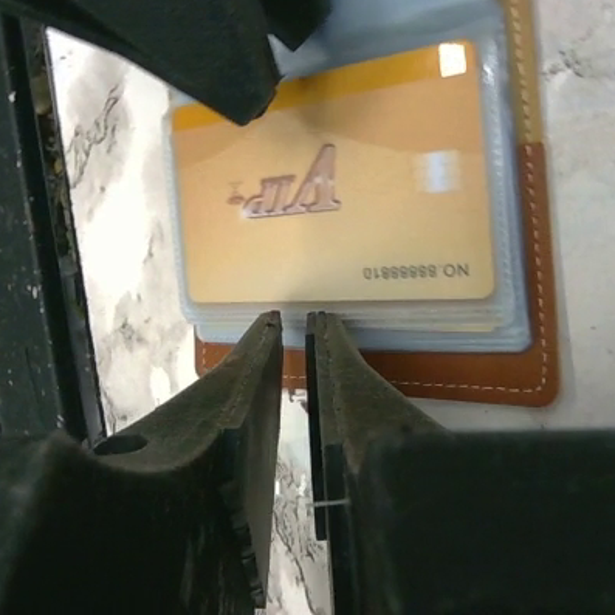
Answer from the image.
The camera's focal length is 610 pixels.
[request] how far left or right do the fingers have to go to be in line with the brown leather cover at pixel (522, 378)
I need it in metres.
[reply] 0.051 metres to the right
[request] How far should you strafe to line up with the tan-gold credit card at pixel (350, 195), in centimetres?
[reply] 1.3 centimetres to the right
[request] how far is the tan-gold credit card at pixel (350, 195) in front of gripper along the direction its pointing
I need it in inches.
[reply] 0.8 inches
